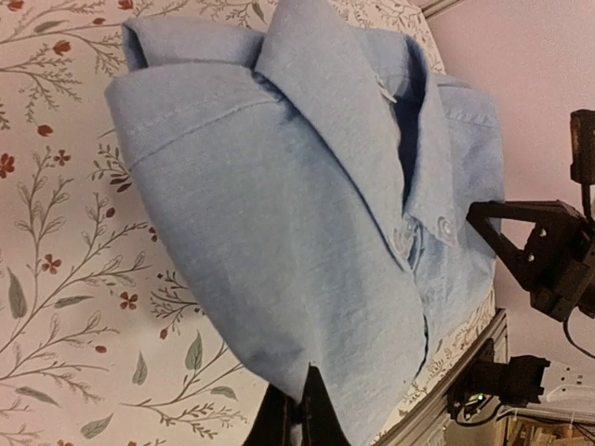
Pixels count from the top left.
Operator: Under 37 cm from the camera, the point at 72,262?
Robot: yes
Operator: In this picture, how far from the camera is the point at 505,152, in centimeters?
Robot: approx. 55.6 cm
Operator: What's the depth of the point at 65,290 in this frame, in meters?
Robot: approx. 0.175 m
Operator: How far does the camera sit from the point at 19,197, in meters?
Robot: approx. 0.162 m
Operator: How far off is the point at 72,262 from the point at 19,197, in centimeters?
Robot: approx. 6.2 cm
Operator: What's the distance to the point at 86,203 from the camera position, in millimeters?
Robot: approx. 192 mm
